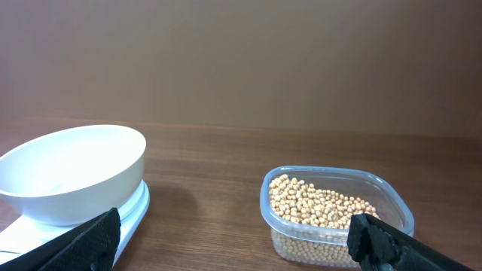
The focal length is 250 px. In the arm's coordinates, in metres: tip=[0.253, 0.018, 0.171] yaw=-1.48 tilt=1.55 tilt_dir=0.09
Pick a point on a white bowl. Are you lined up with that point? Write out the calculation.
White bowl: pixel (71, 172)
Where the gripper would land if lowered straight down: below the picture
Offset right in the picture ≈ -0.245 m
Offset up in the picture ≈ 0.226 m
Picture right, in the arm's axes = (cos(yaw), sin(yaw)) = (cos(-1.48), sin(-1.48)) = (0.091, -0.996)
Picture up, in the arm's axes = (-sin(yaw), cos(yaw)) = (0.996, 0.091)
Move = offset right · picture right + offset up · picture up = -0.245 · (0.091, -0.996) + 0.226 · (0.996, 0.091) = (0.203, 0.265) m
Goal = tip + move = (0.253, 0.018) + (0.203, 0.265) = (0.456, 0.283) m
Distance to move = √(0.203² + 0.265²) = 0.334 m
Lined up (within 0.02 m)? 0.334 ≥ 0.02, so no
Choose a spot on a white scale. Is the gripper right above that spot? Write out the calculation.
White scale: pixel (27, 233)
Where the gripper would land if lowered straight down: below the picture
Offset right in the picture ≈ -0.249 m
Offset up in the picture ≈ 0.137 m
Picture right, in the arm's axes = (cos(yaw), sin(yaw)) = (cos(-1.48), sin(-1.48)) = (0.091, -0.996)
Picture up, in the arm's axes = (-sin(yaw), cos(yaw)) = (0.996, 0.091)
Move = offset right · picture right + offset up · picture up = -0.249 · (0.091, -0.996) + 0.137 · (0.996, 0.091) = (0.114, 0.260) m
Goal = tip + move = (0.253, 0.018) + (0.114, 0.260) = (0.367, 0.278) m
Distance to move = √(0.114² + 0.260²) = 0.284 m
Lined up (within 0.02 m)? 0.284 ≥ 0.02, so no
